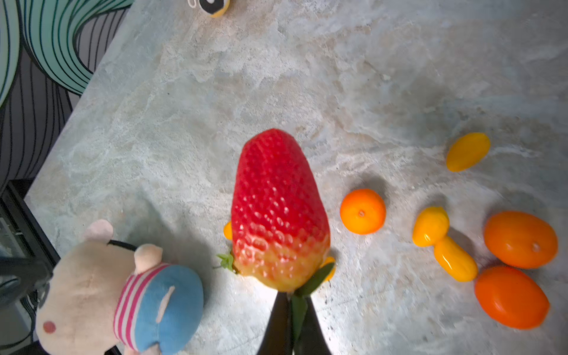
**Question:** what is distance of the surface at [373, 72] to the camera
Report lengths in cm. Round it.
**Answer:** 22

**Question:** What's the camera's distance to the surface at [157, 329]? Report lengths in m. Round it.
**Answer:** 0.20

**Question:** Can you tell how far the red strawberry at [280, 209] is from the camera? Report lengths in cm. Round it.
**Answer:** 7

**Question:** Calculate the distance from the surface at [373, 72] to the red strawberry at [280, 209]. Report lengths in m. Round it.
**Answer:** 0.21

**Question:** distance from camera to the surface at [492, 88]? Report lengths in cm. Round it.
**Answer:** 19

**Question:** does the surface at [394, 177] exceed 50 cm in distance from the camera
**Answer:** No

